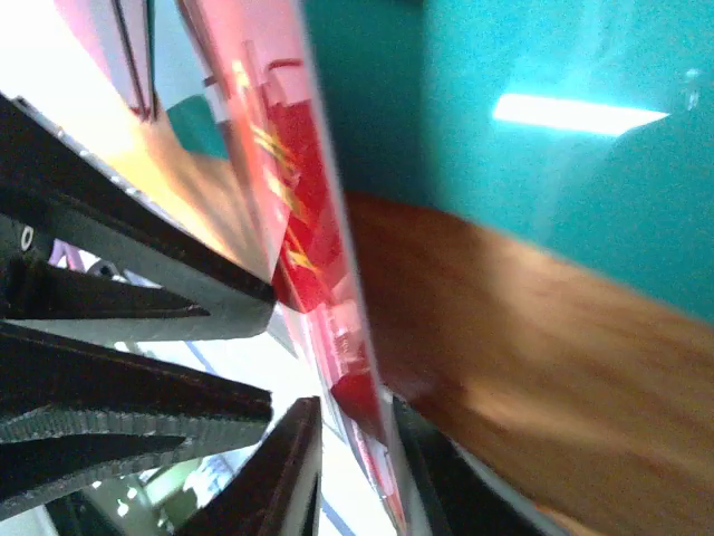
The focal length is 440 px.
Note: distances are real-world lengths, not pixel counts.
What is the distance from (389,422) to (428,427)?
0.017 meters

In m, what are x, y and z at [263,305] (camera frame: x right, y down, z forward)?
(-0.022, 0.010, 0.106)

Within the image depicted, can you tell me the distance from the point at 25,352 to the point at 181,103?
0.055m

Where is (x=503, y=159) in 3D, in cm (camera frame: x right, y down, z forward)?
(1.4, -1.0, 3.9)

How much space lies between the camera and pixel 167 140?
0.361 ft

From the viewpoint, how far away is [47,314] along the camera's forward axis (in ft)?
0.338

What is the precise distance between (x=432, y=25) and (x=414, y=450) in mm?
61

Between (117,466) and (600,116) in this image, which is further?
(117,466)

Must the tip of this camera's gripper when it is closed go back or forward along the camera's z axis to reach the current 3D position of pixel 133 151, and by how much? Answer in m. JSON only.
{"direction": "forward", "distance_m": 0.052}

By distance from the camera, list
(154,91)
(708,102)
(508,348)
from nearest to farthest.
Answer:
1. (708,102)
2. (508,348)
3. (154,91)

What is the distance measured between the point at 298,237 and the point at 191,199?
59 mm

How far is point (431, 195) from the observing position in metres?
0.049

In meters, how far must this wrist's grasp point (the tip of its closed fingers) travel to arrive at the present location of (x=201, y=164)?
0.067

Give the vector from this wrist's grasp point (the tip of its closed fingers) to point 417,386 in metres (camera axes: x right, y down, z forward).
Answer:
(0.011, -0.013, -0.019)

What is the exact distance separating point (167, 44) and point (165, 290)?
0.057m

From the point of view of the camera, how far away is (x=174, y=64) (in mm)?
81

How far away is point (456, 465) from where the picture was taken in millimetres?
64

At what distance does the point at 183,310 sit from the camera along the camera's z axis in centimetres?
10.8

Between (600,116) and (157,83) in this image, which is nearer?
(600,116)

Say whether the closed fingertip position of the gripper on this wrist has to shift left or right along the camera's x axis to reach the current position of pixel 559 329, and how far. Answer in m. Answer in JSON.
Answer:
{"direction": "right", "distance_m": 0.021}

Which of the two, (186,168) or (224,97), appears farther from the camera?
(186,168)

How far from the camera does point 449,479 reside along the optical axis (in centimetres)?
6.0

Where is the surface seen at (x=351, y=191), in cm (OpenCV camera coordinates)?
(0.0, -1.0, 6.1)

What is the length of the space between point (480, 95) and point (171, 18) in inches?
2.33

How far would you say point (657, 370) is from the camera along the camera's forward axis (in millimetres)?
40

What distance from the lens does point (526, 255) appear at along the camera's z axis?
4.3cm

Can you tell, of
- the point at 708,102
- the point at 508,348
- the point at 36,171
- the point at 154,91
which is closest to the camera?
the point at 708,102
